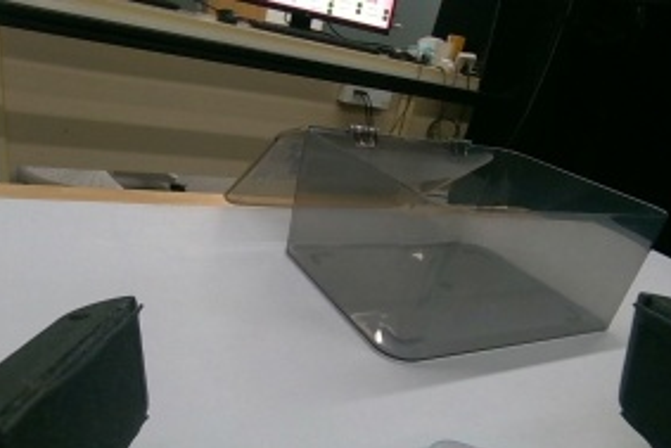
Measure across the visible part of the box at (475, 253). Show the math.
Real size ≈ 25.5 cm
Endpoints: (289, 237), (638, 268)
Size in pixels = sqrt((638 - 289)^2 + (268 - 237)^2) = 350 px
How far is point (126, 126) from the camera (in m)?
1.380
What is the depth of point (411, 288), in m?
0.284
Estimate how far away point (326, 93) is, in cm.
158.0
